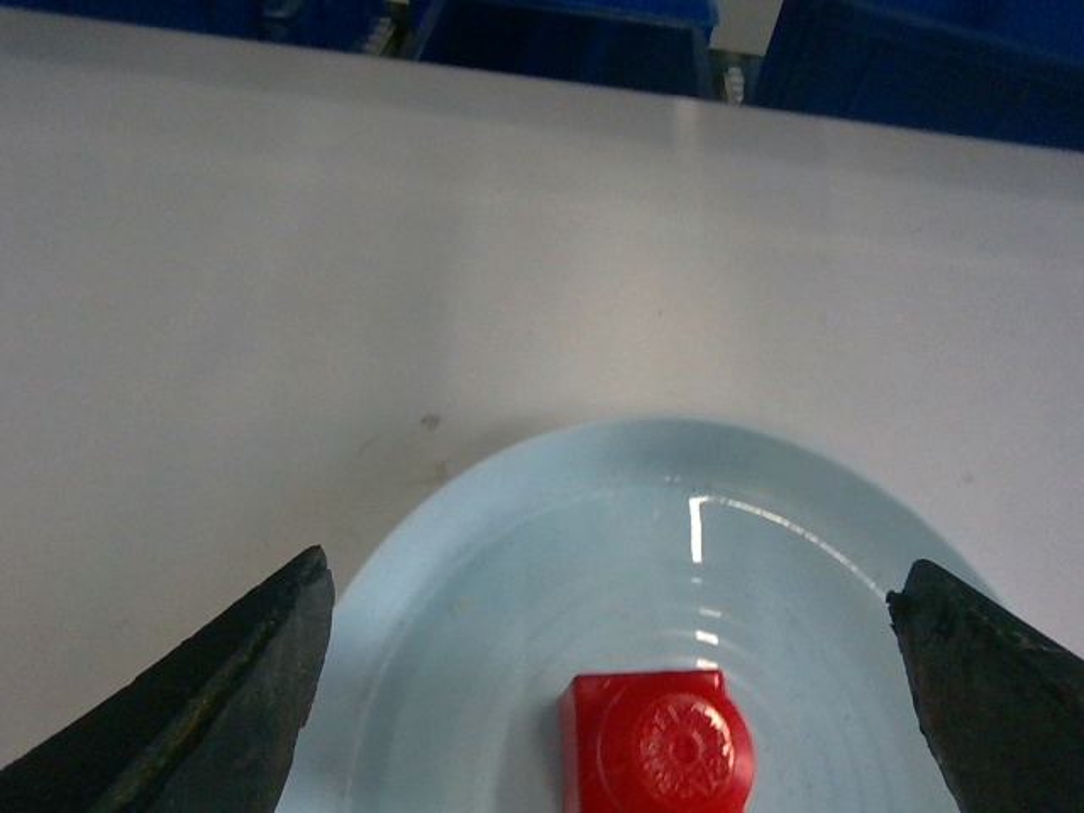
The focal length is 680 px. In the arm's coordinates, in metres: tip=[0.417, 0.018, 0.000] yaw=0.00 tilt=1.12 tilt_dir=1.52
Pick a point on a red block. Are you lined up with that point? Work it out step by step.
Red block: at (652, 741)
Where the gripper would land if lowered straight down: (564, 690)
Error right in the image ≈ 0.012 m
Error up in the image ≈ -0.017 m
Image right, in the arm's axes = (cos(yaw), sin(yaw)) = (cos(0.00), sin(0.00)) = (1.000, 0.000)
Image up, in the arm's axes = (-sin(yaw), cos(yaw)) = (0.000, 1.000)
Move = error right × image right + error up × image up = 0.012 × (1.000, 0.000) + (-0.017) × (0.000, 1.000) = (0.012, -0.017) m
New position = tip + move = (0.417, 0.018) + (0.012, -0.017) = (0.429, 0.001) m
Length of the move = √(0.012² + (-0.017)²) = 0.021 m
Lined up (within 0.02 m)? 0.021 ≥ 0.02, so no
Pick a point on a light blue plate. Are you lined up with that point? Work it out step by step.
Light blue plate: at (630, 542)
Where the gripper would land if lowered straight down: (564, 690)
Error right in the image ≈ 0.018 m
Error up in the image ≈ 0.040 m
Image right, in the arm's axes = (cos(yaw), sin(yaw)) = (cos(0.00), sin(0.00)) = (1.000, 0.000)
Image up, in the arm's axes = (-sin(yaw), cos(yaw)) = (0.000, 1.000)
Move = error right × image right + error up × image up = 0.018 × (1.000, 0.000) + 0.040 × (0.000, 1.000) = (0.018, 0.040) m
New position = tip + move = (0.417, 0.018) + (0.018, 0.040) = (0.435, 0.058) m
Length of the move = √(0.018² + 0.040²) = 0.044 m
Lined up (within 0.02 m)? 0.044 ≥ 0.02, so no
